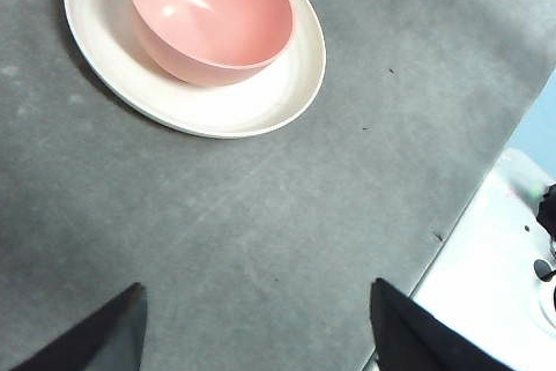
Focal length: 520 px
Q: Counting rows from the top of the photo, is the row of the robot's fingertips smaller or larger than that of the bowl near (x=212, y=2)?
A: The row number is larger for the robot's fingertips.
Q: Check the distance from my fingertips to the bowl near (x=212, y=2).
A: From the end effector fingertips to the bowl near (x=212, y=2) it is 13.3 inches.
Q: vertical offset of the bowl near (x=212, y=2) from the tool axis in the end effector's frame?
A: The gripper's vertical error to the bowl near (x=212, y=2), expressed in its own frame, is 2.0 inches up.
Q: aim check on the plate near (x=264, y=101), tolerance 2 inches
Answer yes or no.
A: Yes.
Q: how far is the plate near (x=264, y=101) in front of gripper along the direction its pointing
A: Only counting the approach direction, the plate near (x=264, y=101) is forward of the fingertip plane by 11.4 inches.
